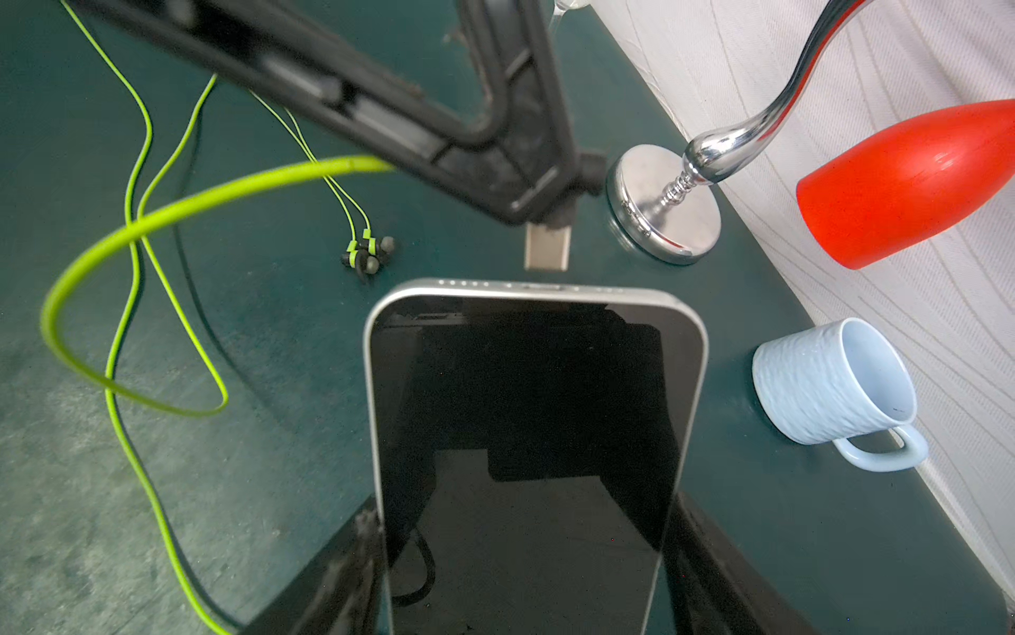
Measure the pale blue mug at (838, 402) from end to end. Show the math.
Real size ≈ 13.4 cm
Edge pixels: (817, 327), (856, 465)
Size in the image = √((856 - 817)² + (465 - 327)²) = 143 px
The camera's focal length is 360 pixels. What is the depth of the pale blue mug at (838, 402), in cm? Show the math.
Depth = focal length · real size / size in the image = 360 · 13.4 / 143 = 33.7 cm
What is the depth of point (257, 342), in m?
0.231
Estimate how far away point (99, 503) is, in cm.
17.8
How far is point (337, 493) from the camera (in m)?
0.216
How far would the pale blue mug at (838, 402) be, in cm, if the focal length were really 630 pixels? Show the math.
Depth = focal length · real size / size in the image = 630 · 13.4 / 143 = 59.0 cm
